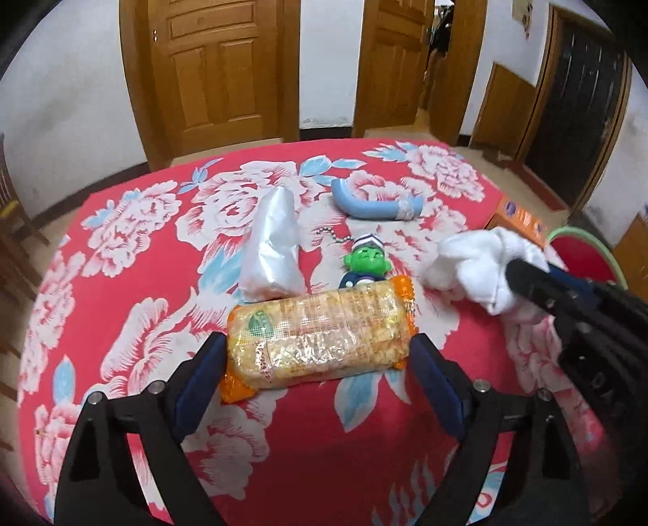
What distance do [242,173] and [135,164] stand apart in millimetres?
1508

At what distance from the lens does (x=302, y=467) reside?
0.277ft

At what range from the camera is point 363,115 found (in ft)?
4.50

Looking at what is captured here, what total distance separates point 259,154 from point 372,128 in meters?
1.83

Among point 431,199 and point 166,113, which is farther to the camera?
point 166,113

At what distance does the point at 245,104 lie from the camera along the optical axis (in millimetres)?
1274

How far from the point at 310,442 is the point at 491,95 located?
92.38 inches

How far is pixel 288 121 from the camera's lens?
129.2 cm

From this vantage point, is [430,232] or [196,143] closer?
[430,232]

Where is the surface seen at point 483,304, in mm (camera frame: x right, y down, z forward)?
(90, 20, 116)

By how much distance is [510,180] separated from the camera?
1.46 m

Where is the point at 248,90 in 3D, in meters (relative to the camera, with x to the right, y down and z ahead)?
(-0.447, -1.094, 1.209)

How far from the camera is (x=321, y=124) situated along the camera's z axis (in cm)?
136.0

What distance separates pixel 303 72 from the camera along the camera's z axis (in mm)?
1059

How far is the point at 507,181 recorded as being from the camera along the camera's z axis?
4.716ft

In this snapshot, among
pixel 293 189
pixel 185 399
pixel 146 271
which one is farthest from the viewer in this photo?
pixel 293 189

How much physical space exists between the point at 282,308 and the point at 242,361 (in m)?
0.03

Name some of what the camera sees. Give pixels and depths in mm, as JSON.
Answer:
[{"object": "silver pouch", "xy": [273, 247], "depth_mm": 128}, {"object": "red floral cloth", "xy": [122, 283], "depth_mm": 142}]
